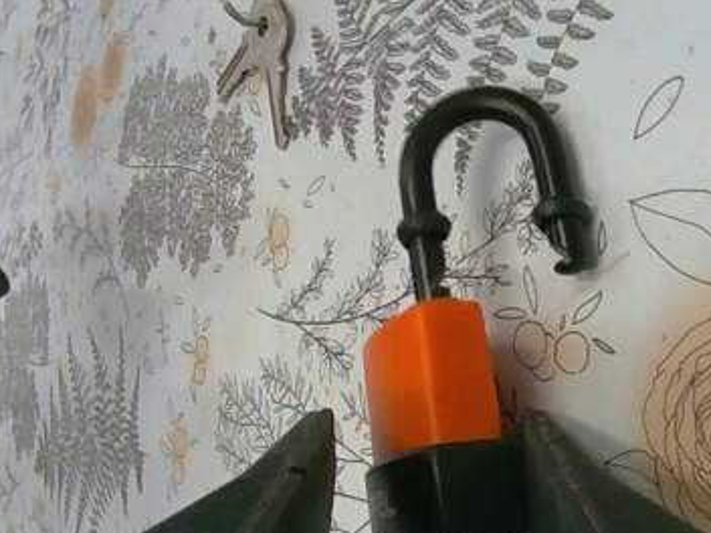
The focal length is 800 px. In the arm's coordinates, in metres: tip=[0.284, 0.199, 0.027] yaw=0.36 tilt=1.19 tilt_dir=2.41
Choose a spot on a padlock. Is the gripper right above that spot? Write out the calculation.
Padlock: pixel (443, 481)
Where the gripper would land: (429, 431)
Error right in the picture ≈ 0.012 m
Error up in the picture ≈ -0.008 m
Picture right, in the arm's axes = (cos(yaw), sin(yaw)) = (cos(0.36), sin(0.36)) = (0.936, 0.352)
Picture up, in the arm's axes = (-sin(yaw), cos(yaw)) = (-0.352, 0.936)
Move = error right × picture right + error up × picture up = 0.012 × (0.936, 0.352) + (-0.008) × (-0.352, 0.936) = (0.014, -0.003) m
New position = tip + move = (0.284, 0.199) + (0.014, -0.003) = (0.298, 0.196) m
Length of the move = √(0.014² + (-0.003)²) = 0.014 m
Lined up (within 0.02 m)? 0.014 < 0.02, so yes
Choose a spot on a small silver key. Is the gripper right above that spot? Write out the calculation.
Small silver key: pixel (263, 49)
Where the gripper would land: (429, 431)
Error right in the picture ≈ -0.094 m
Error up in the picture ≈ 0.112 m
Picture right, in the arm's axes = (cos(yaw), sin(yaw)) = (cos(0.36), sin(0.36)) = (0.936, 0.352)
Picture up, in the arm's axes = (-sin(yaw), cos(yaw)) = (-0.352, 0.936)
Move = error right × picture right + error up × picture up = -0.094 × (0.936, 0.352) + 0.112 × (-0.352, 0.936) = (-0.127, 0.072) m
New position = tip + move = (0.284, 0.199) + (-0.127, 0.072) = (0.157, 0.271) m
Length of the move = √((-0.127)² + 0.072²) = 0.146 m
Lined up (within 0.02 m)? 0.146 ≥ 0.02, so no
